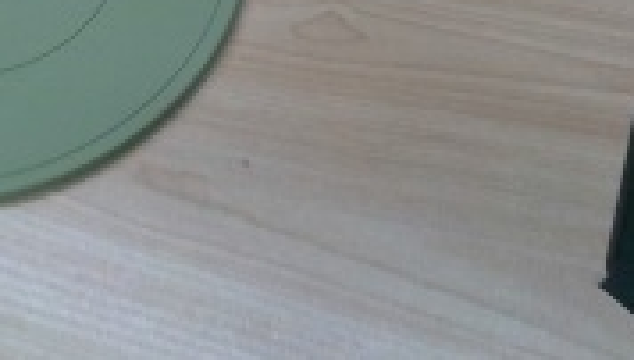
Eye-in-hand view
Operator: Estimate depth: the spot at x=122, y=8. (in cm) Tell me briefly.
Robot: Maybe 22.9 centimetres.
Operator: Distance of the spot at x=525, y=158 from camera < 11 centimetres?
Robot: no
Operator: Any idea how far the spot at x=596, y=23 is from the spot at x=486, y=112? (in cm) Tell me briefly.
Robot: They're about 4.4 centimetres apart.
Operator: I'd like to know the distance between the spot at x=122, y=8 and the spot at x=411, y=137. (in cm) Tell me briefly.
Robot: Close to 9.5 centimetres.
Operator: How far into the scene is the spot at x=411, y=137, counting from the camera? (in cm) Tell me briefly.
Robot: About 21.1 centimetres from the camera.
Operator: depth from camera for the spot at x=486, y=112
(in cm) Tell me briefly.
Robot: Looks like 21.5 centimetres.
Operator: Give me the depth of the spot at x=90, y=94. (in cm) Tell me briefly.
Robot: Depth: 21.7 centimetres.
